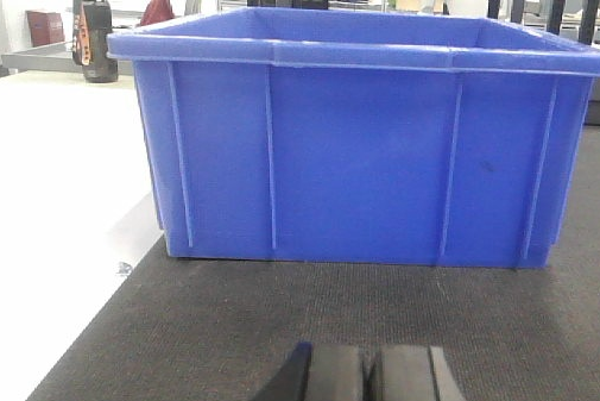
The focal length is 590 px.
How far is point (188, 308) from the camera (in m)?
0.407
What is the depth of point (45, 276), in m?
0.486
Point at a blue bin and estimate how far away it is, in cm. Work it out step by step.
Position in the image: (359, 156)
Edges: (144, 129), (578, 143)
Size in pixels = √((578 − 144)² + (143 − 129)²) = 434 px
Actual size ≈ 31.5 cm
Distance from the camera = focal length × actual size / size in pixels = 590 × 31.5 / 434 = 42.8 cm
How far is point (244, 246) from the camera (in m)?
0.469
